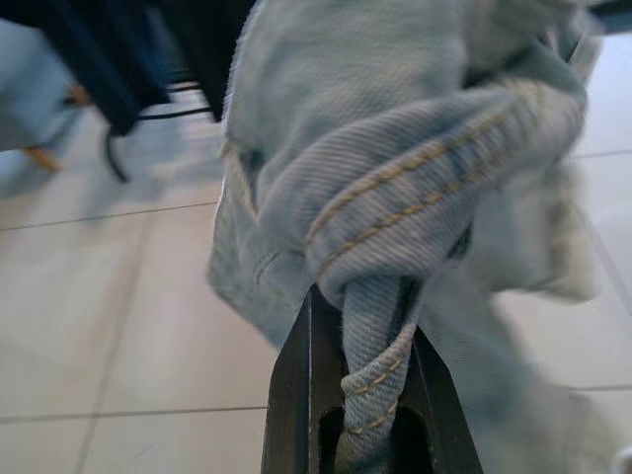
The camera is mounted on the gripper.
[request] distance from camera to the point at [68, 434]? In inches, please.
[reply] 31.9 in from the camera.
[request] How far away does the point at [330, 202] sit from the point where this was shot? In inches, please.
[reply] About 2.7 in.
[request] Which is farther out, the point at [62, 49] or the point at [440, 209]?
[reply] The point at [62, 49] is further.
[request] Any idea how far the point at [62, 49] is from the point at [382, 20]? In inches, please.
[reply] I'd say 40.0 in.
